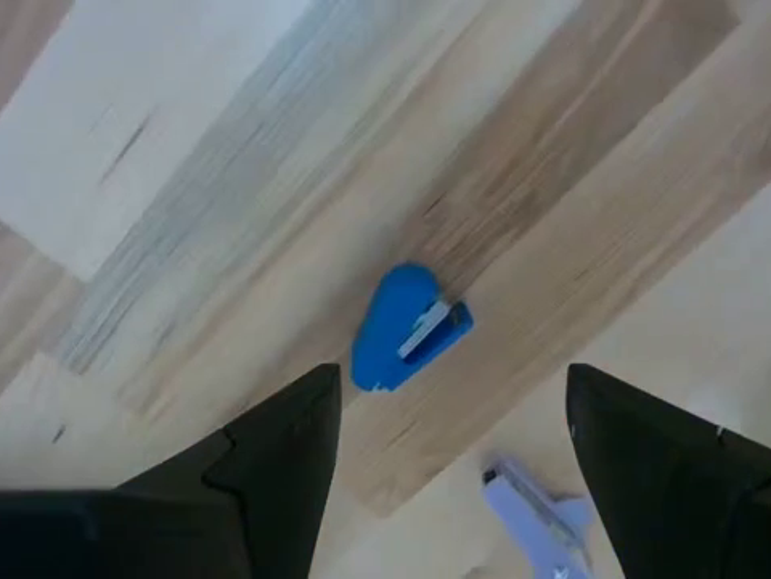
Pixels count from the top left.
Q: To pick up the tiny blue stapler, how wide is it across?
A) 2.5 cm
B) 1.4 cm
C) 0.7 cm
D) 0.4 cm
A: A
